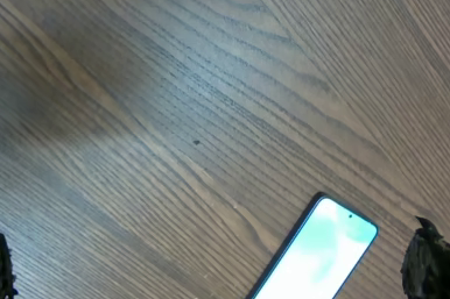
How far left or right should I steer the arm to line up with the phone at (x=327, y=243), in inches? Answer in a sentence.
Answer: Lining my fingers up with the phone at (x=327, y=243) takes a sideways move of 4.6in to the right.
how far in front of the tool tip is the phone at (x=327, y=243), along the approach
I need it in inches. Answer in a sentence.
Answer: The along-axis distance from the fingertips to the phone at (x=327, y=243) works out to 7.2in.
